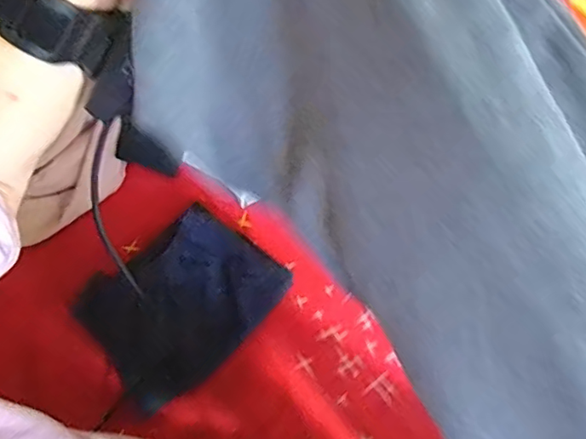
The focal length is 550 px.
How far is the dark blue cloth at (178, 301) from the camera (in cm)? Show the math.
Edge pixels: (124, 393), (292, 274)
True span ≈ 26.7 cm
Apparent span = sqrt((292 - 124)^2 + (393 - 274)^2) = 206 px
Depth = focal length * true span / apparent span = 550 * 26.7 / 206 = 71.3 cm
